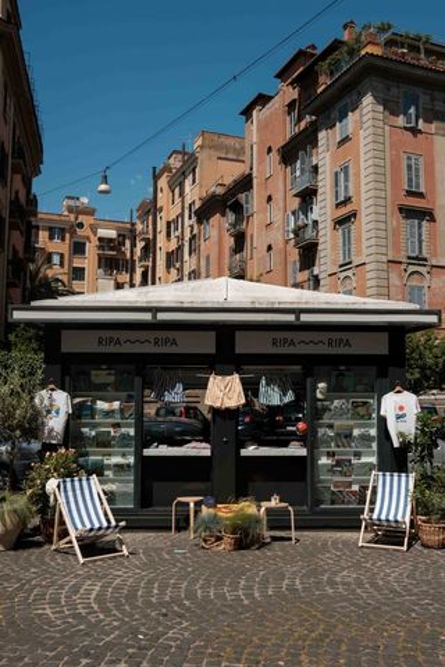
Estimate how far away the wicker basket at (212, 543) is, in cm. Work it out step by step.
Edge pixels: (200, 542), (222, 542)
True size ≈ 29.5 cm
Size in the image = 222 - 200 = 22 px
Focal length ≈ 680 px
Distance = focal length · true size / size in the image = 680 · 29.5 / 22 = 911.8 cm
